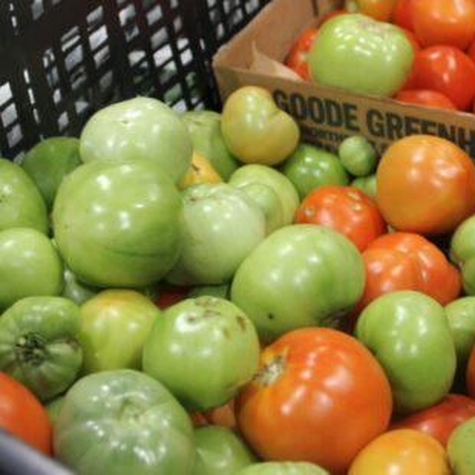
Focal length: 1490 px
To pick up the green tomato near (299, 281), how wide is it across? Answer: Maybe 84 millimetres.
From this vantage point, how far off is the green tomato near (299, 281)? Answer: Close to 928 millimetres.
